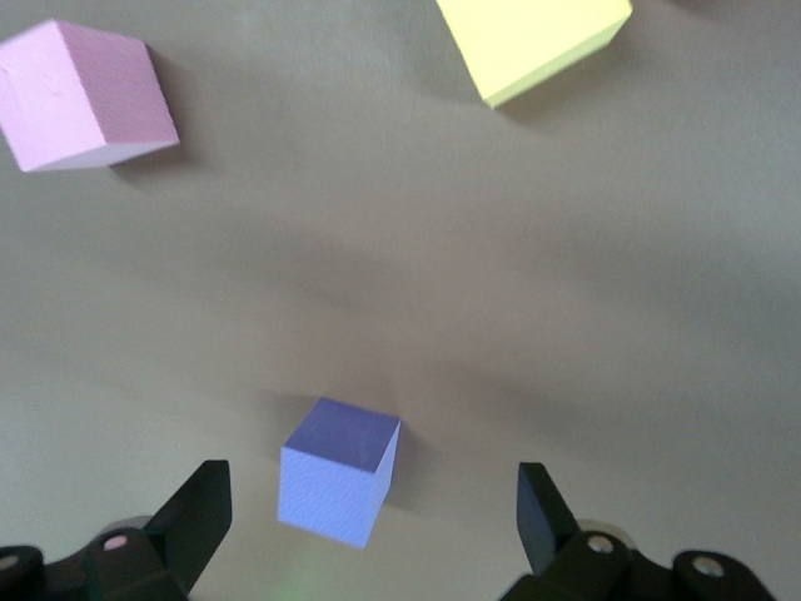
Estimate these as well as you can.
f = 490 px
Relative to the gripper, the purple block located at (338, 457) is on the left.
Measured left/right from the fingertips, the pink block located at (81, 99) sits 6 inches left.
Depth aside, aligning with the yellow block located at (516, 43) needs a move of 2 inches right and 6 inches up.
Along the gripper's pointing direction, the pink block located at (81, 99) lies ahead of the fingertips by 4 inches.
Moving straight along its axis, the tool tip reaches the level of the purple block located at (338, 457) after 5 inches.
